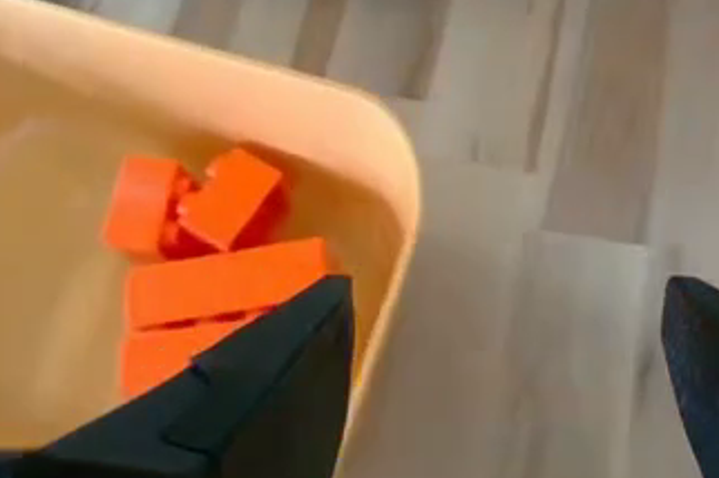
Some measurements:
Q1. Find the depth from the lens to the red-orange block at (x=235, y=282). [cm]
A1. I'd estimate 23.3 centimetres.

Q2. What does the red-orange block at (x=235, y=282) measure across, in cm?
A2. I'd put it at 2.0 centimetres.

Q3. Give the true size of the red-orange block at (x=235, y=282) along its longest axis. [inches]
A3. It's 2.7 inches long.

